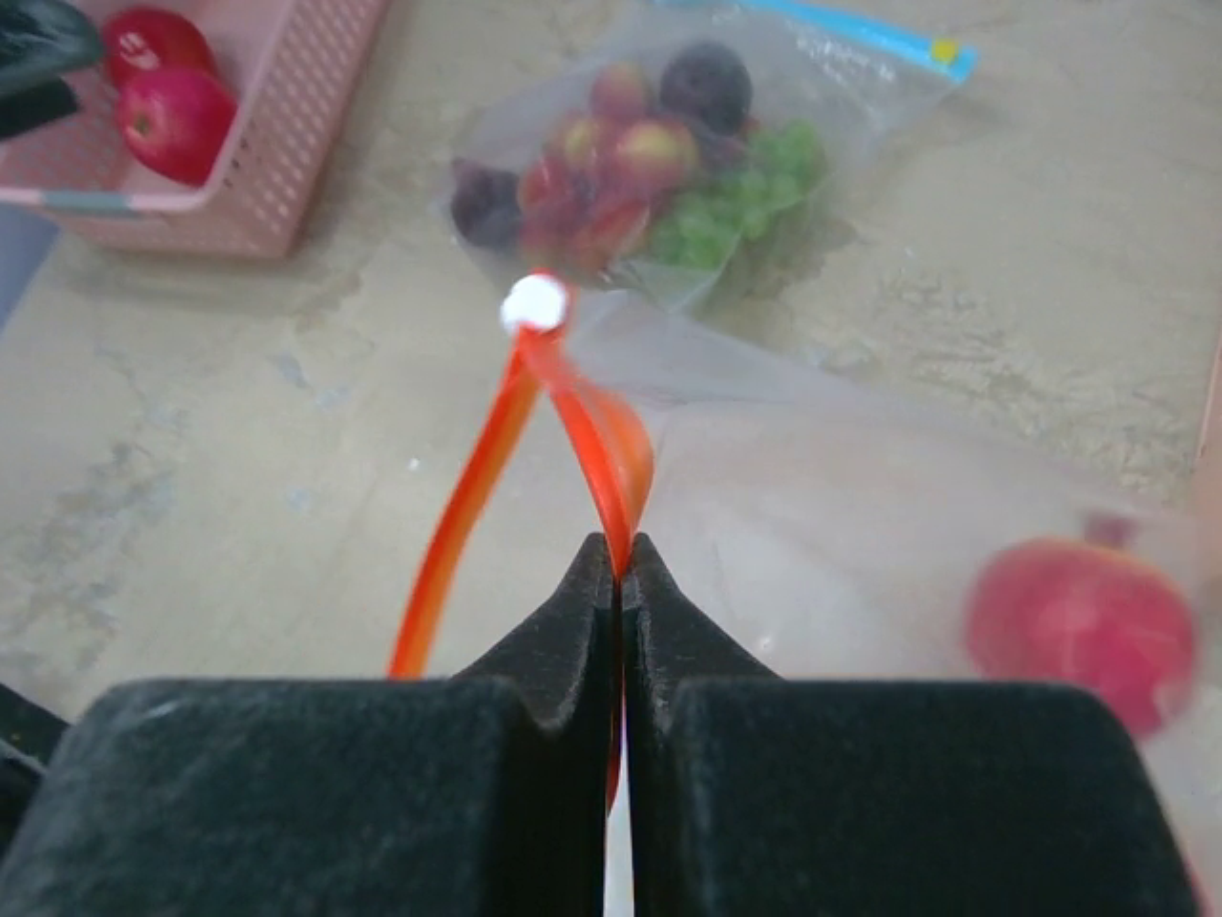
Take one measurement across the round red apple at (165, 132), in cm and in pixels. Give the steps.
Physical size ≈ 7.7 cm
Opposite edges: (149, 170), (193, 70)
Size in the image = √((193 - 149)² + (170 - 70)²) = 109 px
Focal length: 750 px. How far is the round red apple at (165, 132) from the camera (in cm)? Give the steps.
Depth = focal length · physical size / size in the image = 750 · 7.7 / 109 = 53.0 cm
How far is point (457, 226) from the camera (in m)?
0.460
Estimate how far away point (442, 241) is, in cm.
50.8
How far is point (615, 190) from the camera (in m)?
0.392
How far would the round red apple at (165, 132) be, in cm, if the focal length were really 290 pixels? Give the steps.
Depth = focal length · physical size / size in the image = 290 · 7.7 / 109 = 20.5 cm
